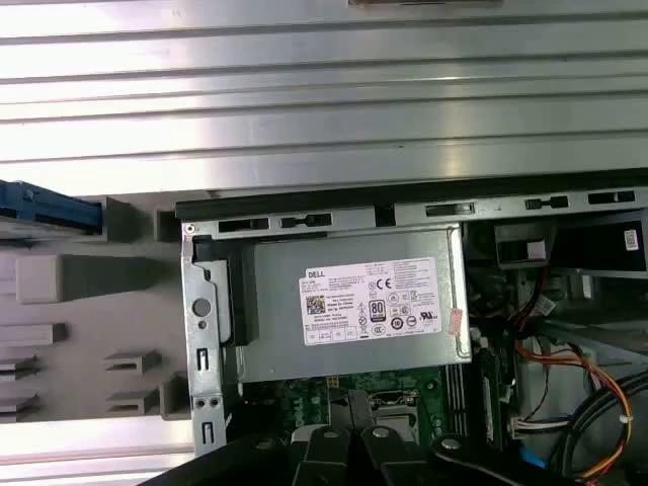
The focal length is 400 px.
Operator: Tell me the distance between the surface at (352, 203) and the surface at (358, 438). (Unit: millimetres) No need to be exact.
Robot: 125 mm
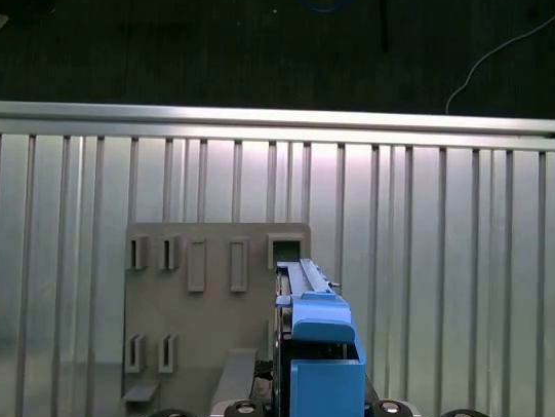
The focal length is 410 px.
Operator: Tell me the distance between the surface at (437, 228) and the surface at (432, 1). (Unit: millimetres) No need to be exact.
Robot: 1102 mm
